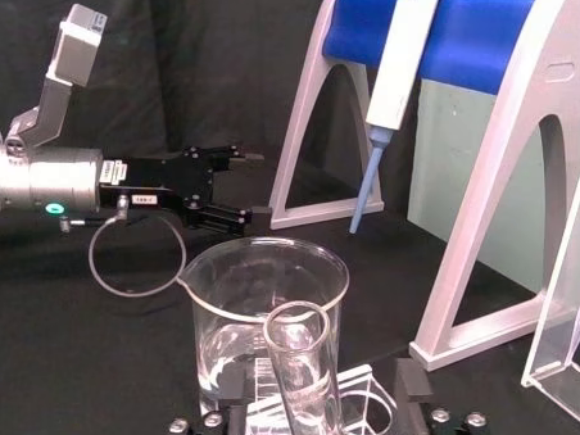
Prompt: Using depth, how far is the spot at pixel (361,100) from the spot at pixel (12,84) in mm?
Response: 517 millimetres.

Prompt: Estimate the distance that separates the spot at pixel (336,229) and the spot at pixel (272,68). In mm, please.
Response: 405 millimetres.

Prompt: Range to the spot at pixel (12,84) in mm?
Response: 737 millimetres.

